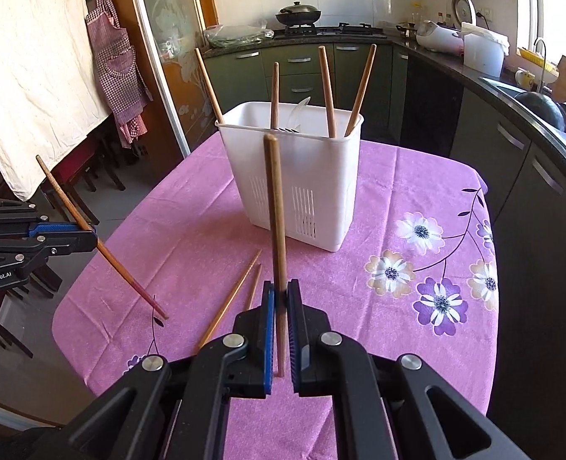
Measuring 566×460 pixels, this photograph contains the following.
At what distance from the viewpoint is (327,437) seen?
17.5cm

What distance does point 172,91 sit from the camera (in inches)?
46.31

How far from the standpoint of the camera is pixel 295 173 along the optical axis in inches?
9.58

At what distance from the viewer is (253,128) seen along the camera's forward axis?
8.90 inches

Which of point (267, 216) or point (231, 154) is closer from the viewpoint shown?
point (231, 154)

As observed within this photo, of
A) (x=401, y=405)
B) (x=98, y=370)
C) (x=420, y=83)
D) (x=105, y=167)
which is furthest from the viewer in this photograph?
(x=105, y=167)

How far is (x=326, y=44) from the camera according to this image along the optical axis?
4.328 ft

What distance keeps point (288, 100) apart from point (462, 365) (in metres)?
1.811

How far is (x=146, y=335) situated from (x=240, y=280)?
0.138 meters

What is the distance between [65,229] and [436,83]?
51.10 inches

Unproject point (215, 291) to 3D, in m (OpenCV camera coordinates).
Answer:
(-0.081, 0.074, 0.297)

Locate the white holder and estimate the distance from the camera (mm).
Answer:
(299, 186), 254 mm

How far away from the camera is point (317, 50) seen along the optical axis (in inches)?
53.37

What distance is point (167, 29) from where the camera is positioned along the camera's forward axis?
1.016 meters

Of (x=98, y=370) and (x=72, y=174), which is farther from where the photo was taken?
(x=72, y=174)

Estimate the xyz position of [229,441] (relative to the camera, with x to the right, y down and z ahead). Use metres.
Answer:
(-0.048, 0.200, 0.179)

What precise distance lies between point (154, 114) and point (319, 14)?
1.302 metres

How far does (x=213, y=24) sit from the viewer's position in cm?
155.3
